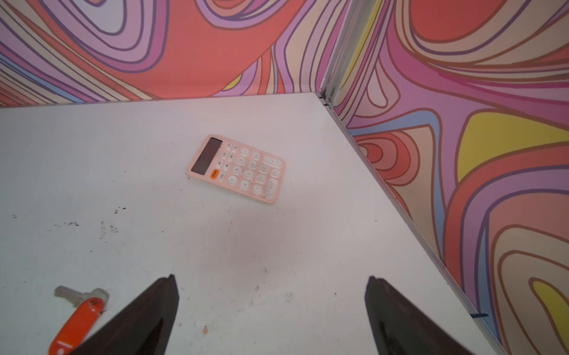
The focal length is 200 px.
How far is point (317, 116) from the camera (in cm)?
44.8
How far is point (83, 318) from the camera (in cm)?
19.3
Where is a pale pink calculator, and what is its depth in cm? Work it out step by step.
Position in the image: (234, 165)
Edges: (196, 153), (281, 181)
Apparent size = sqrt((281 - 196)**2 + (181 - 153)**2) = 89 px
Actual size ~ 14.1 cm
Depth = focal length * actual size / apparent size = 200 * 14.1 / 89 = 31.7 cm
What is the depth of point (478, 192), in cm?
28.8
